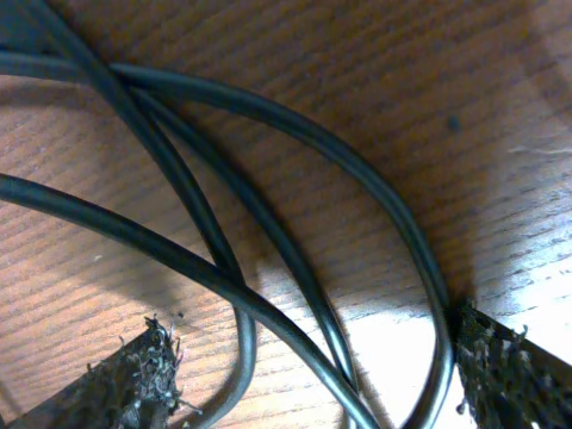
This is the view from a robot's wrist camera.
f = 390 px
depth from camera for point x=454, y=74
6.9 centimeters

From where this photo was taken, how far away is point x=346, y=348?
9.9 centimeters

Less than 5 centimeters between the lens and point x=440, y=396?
no

